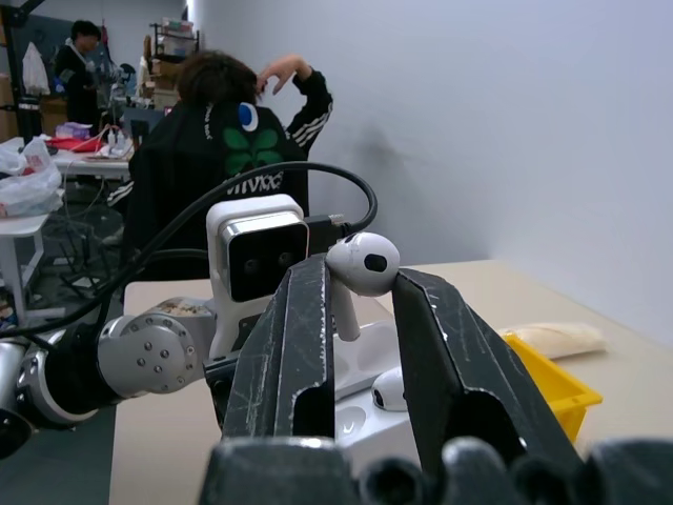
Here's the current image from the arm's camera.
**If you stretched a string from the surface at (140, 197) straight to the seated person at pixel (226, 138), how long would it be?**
230 mm.

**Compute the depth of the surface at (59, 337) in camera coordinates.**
292 mm.

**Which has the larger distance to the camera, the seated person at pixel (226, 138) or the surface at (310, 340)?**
The seated person at pixel (226, 138).

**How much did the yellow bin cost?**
The photo can't show its price.

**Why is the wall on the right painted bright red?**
It isn't red; it's a pale, whitish wall.

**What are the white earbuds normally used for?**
Listening to audio and taking calls.

